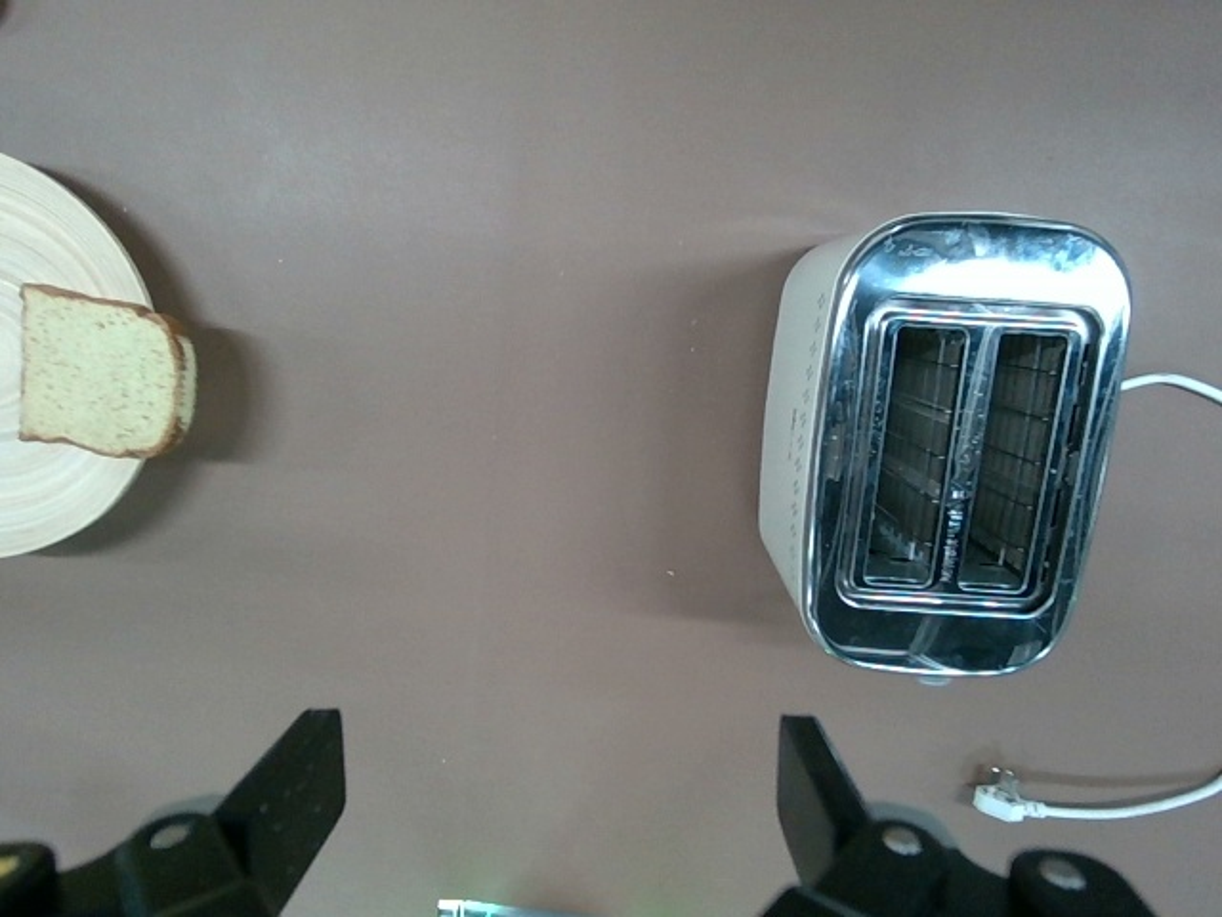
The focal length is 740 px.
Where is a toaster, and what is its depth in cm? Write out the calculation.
Pixel: (955, 449)
Edge pixels: (907, 671), (966, 214)
Size in the image = sqrt((966 - 907)^2 + (671 - 214)^2) = 461 px
Real size: about 24.4 cm
Depth = focal length * real size / size in the image = 740 * 24.4 / 461 = 39.2 cm
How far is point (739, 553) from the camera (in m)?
0.587
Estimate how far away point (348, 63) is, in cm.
52.3
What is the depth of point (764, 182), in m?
0.530
